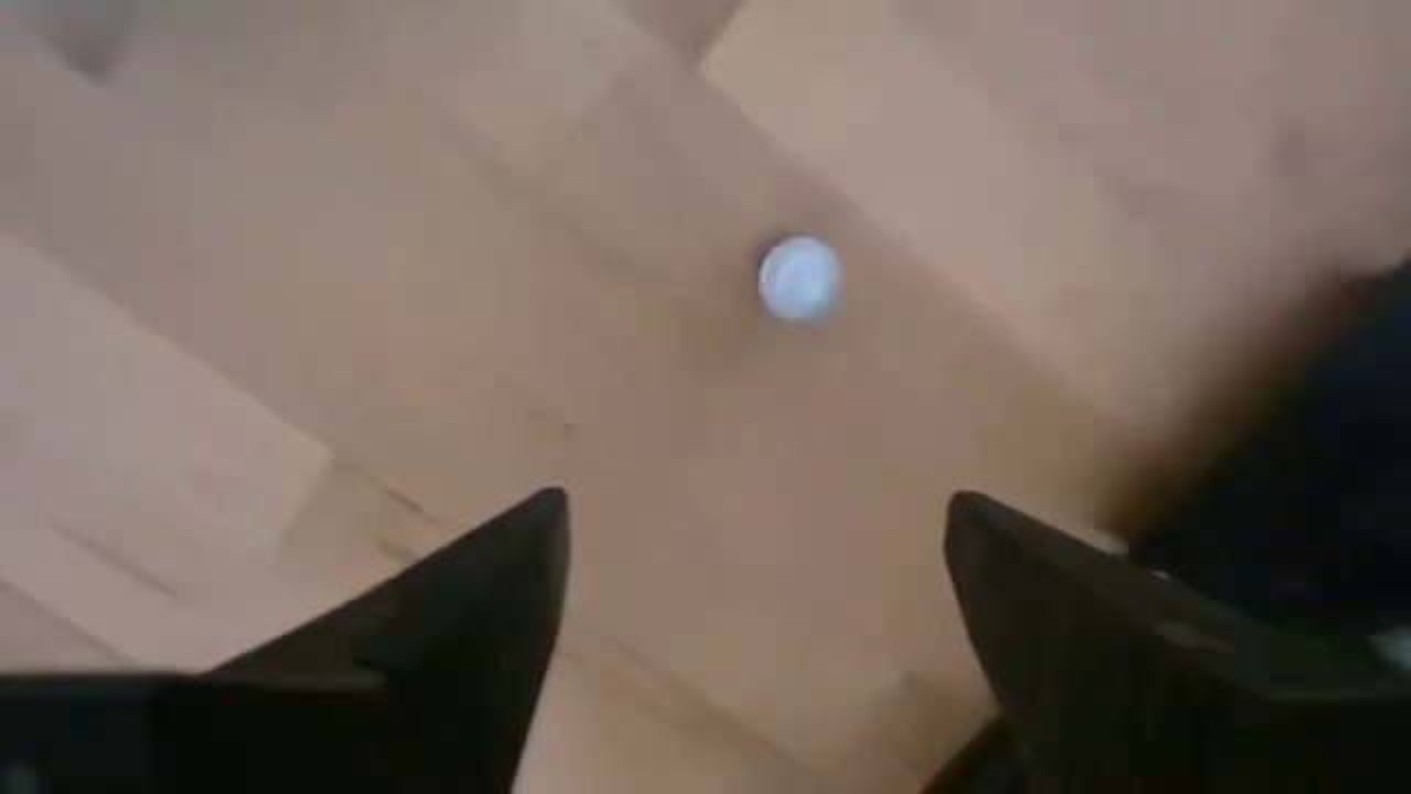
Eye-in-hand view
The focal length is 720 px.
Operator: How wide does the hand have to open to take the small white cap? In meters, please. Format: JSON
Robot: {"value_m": 0.020}
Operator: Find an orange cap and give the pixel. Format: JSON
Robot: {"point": null}
